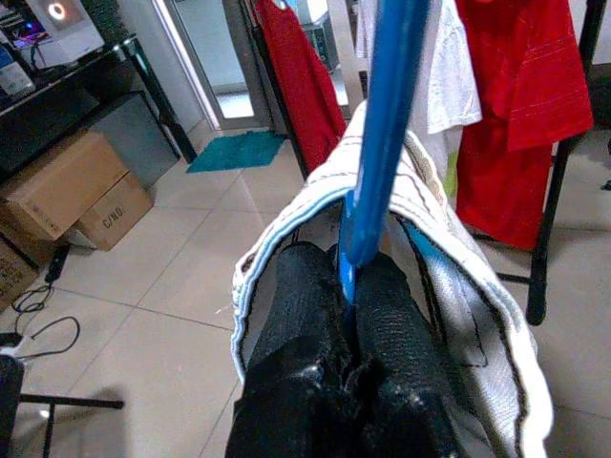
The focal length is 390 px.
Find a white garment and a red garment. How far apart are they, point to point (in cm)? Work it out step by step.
White garment: at (446, 100), depth ~ 68.2 cm
Red garment: at (522, 47), depth ~ 60.0 cm
Difference in the image plane ~ 10.6 cm
Depth difference = 68.2 - 60.0 = 8.2 cm
Total distance = sqrt(difference in the image plane**2 + depth difference**2) = sqrt(10.6**2 + 8.2**2) = 13.4 cm
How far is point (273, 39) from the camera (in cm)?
85.6
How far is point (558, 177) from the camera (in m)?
0.827
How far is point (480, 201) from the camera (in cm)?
88.7
